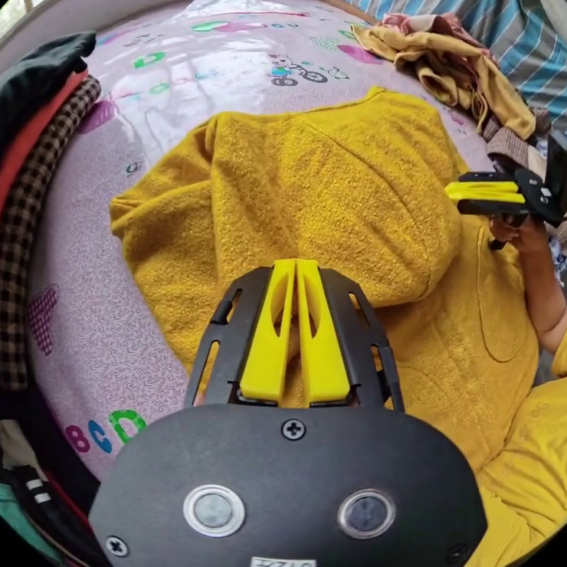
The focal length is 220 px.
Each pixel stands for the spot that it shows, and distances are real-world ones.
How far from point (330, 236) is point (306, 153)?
0.296 ft

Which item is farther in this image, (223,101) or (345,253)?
(223,101)

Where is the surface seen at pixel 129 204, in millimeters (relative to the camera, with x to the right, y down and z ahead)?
(-160, -79, 179)

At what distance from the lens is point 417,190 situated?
0.16m

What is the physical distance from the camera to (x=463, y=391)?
206 millimetres

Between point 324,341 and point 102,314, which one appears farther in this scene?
point 102,314

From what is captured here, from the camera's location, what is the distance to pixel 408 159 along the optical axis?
0.550ft

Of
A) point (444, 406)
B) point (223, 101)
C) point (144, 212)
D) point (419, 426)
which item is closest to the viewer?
point (419, 426)

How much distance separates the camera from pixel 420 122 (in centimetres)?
20.7

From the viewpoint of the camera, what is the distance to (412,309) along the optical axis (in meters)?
0.22

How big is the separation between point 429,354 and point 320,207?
211 mm

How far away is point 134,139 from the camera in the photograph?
0.24m

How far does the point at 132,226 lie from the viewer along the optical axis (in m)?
0.16

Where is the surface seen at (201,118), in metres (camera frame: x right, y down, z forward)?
(-0.130, -0.251, 0.257)

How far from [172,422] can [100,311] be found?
0.22 meters

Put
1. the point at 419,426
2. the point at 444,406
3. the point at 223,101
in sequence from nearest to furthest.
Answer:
1. the point at 419,426
2. the point at 444,406
3. the point at 223,101

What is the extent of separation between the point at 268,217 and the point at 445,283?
0.24 m

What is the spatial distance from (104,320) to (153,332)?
0.06 m

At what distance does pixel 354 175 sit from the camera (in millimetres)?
170

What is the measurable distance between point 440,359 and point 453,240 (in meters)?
0.15

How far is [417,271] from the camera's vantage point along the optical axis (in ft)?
0.51

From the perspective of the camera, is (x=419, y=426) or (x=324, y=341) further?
(x=324, y=341)

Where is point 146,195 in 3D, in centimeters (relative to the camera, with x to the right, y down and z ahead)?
(-15.3, -9.5, 19.9)
